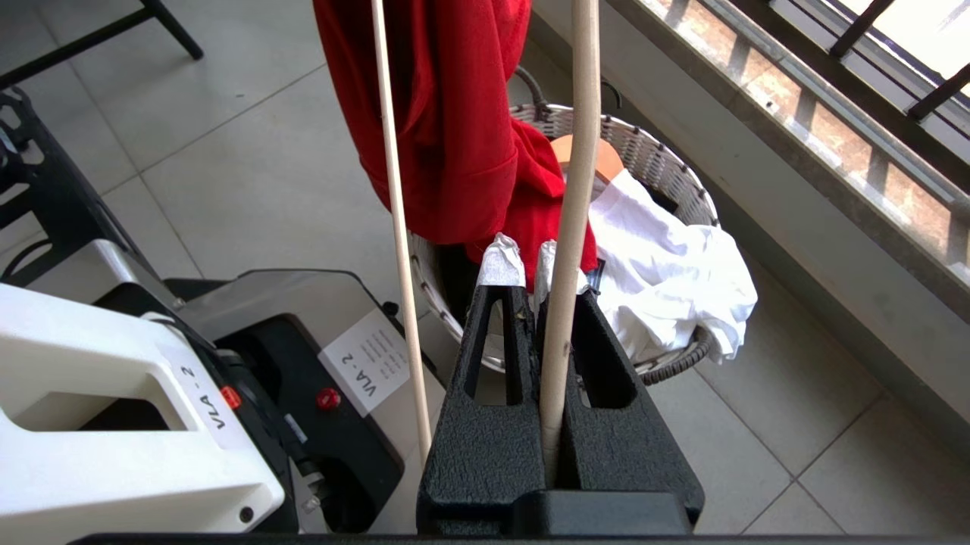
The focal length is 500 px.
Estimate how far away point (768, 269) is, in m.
0.897
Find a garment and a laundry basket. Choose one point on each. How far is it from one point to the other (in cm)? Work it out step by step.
Garment: at (675, 284), depth ≈ 51.9 cm
Laundry basket: at (652, 161), depth ≈ 62.1 cm
Gap across the image ≈ 15.3 cm
Depth gap = 62.1 − 51.9 = 10.2 cm
Straight-line distance = √(gap across the image² + depth gap²) = √(15.3² + 10.2²) = 18.4 cm
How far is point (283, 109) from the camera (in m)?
1.033
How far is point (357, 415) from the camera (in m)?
0.591
